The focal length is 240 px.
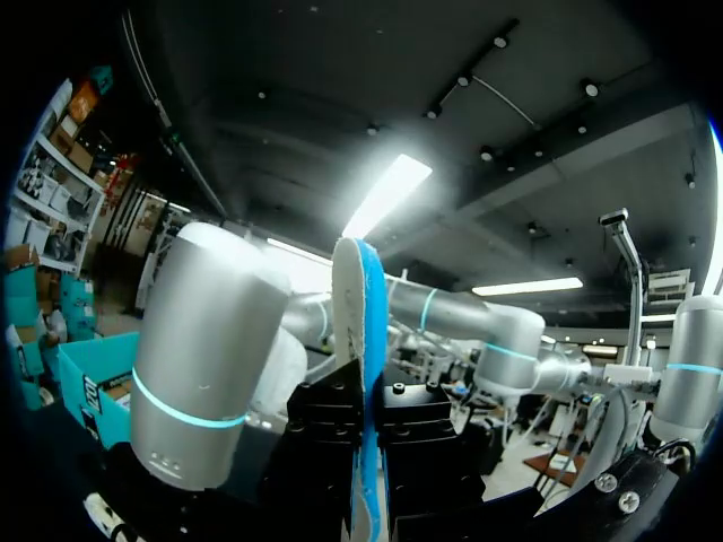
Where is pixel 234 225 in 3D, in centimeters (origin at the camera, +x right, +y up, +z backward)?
(-301.8, 117.4, -469.5)

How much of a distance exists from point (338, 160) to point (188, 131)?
255.8 centimetres

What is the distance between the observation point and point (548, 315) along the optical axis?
4.766 meters

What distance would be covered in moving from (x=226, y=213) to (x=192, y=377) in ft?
18.290

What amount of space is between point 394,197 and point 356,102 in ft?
3.354

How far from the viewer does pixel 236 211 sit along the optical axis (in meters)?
4.443

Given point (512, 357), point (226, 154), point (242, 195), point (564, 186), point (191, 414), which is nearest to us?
point (191, 414)

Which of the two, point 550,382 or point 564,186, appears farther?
point 564,186

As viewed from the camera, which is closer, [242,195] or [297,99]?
[297,99]

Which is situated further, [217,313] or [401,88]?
[401,88]

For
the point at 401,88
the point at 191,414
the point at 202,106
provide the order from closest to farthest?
the point at 191,414, the point at 401,88, the point at 202,106

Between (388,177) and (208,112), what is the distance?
2.631 metres

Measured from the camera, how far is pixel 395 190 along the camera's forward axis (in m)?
2.037

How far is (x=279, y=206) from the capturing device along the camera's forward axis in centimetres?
389.1

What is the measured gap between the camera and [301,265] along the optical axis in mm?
4690

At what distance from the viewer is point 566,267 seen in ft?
9.664

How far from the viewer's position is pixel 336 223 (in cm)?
404.2

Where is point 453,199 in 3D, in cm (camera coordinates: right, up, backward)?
(104.7, 95.6, -268.8)

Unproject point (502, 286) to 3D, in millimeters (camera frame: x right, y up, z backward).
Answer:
(2411, -162, -3819)

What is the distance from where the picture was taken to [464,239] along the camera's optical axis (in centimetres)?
331.5

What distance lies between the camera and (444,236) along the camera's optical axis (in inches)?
135.24

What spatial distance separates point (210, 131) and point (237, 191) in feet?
4.822

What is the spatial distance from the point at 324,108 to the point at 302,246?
299.4 cm
